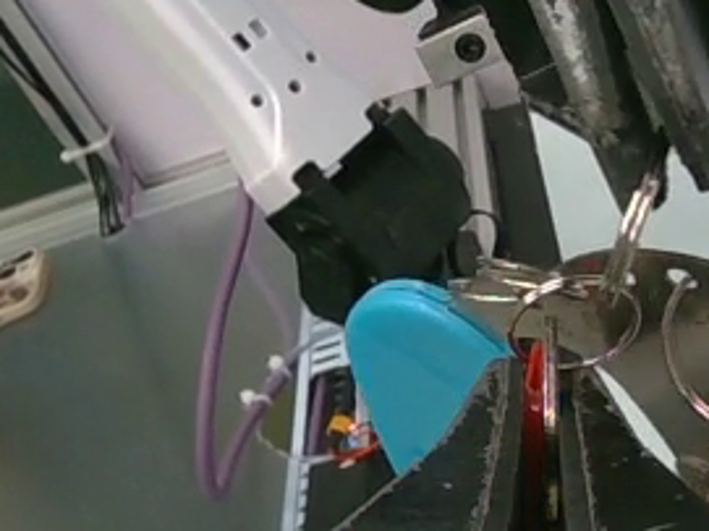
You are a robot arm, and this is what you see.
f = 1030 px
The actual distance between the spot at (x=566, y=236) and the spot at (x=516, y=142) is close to 12 cm.
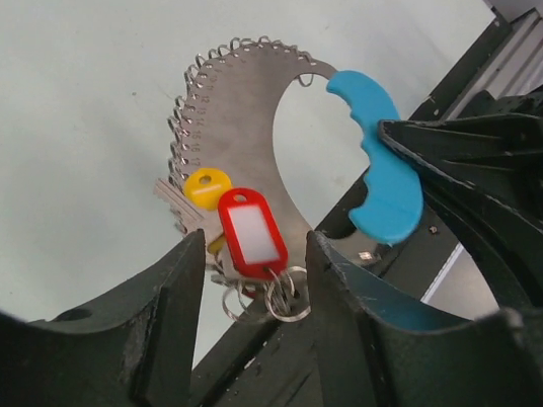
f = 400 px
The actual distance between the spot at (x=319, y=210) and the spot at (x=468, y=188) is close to 28 cm.
